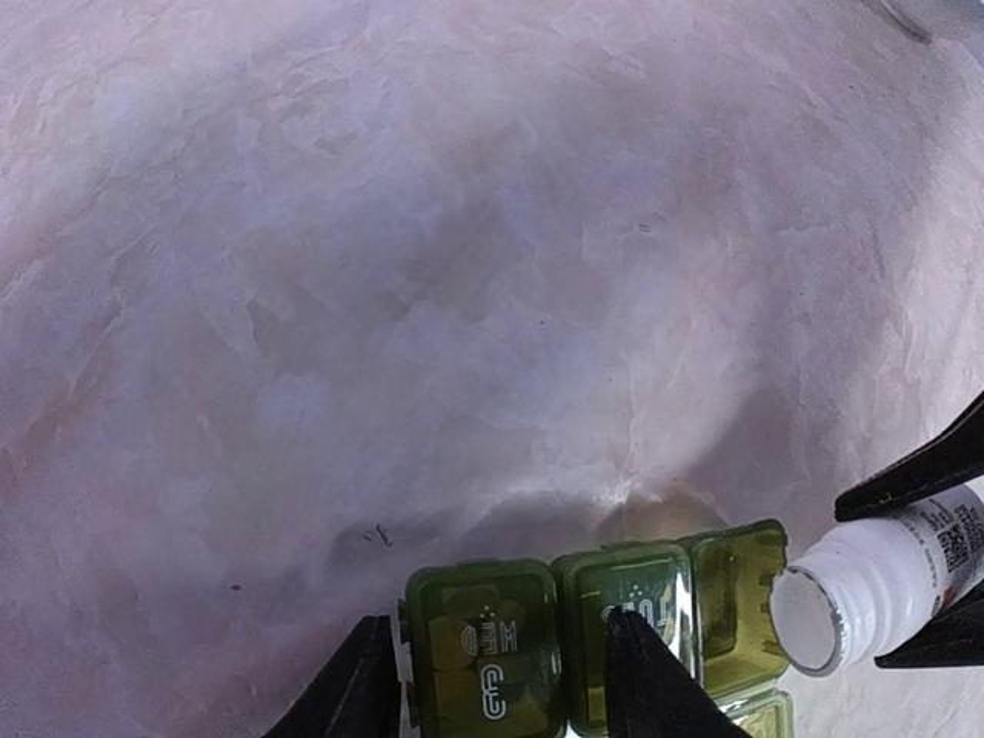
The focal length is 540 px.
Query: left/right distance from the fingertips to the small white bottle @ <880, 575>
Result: 73 millimetres right
